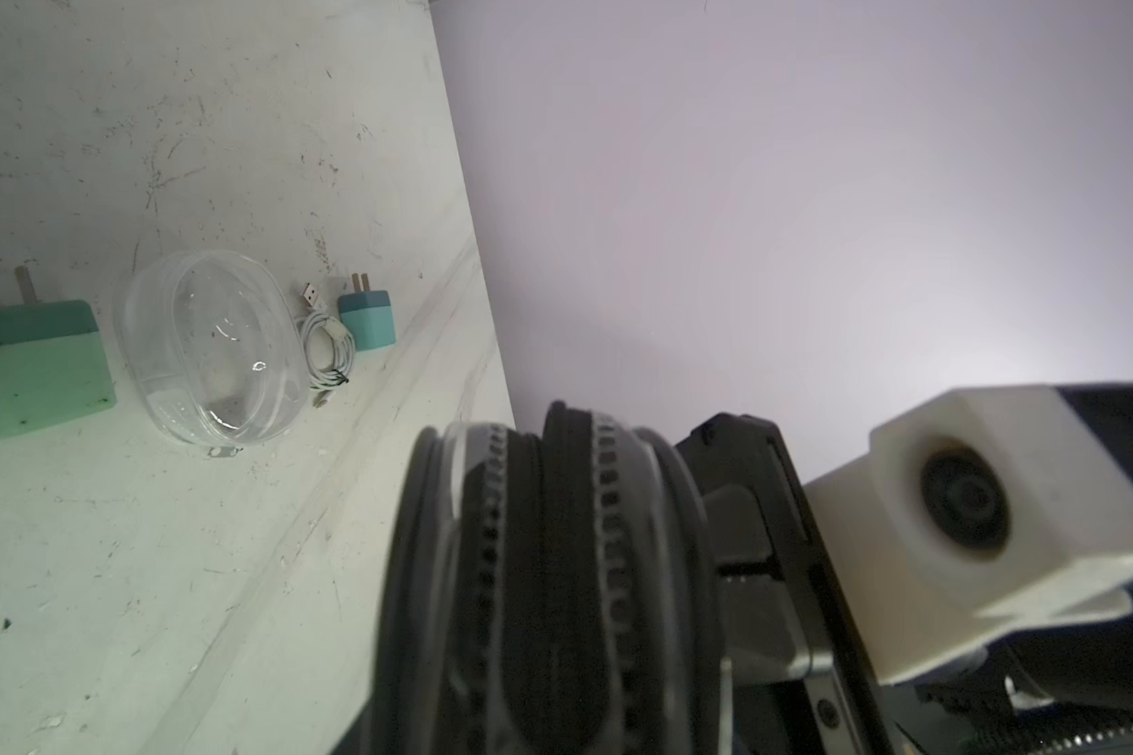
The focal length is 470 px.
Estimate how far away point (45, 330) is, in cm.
18.5
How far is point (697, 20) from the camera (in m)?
0.65
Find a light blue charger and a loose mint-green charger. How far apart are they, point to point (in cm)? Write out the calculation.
Light blue charger: at (366, 319), depth ≈ 38.7 cm
Loose mint-green charger: at (21, 364), depth ≈ 17.7 cm
Difference in the image plane ≈ 5.6 cm
Depth difference = 38.7 - 17.7 = 21.0 cm
Distance = √(difference in the image plane² + depth difference²) = √(5.6² + 21.0²) = 21.7 cm
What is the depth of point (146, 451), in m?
0.24
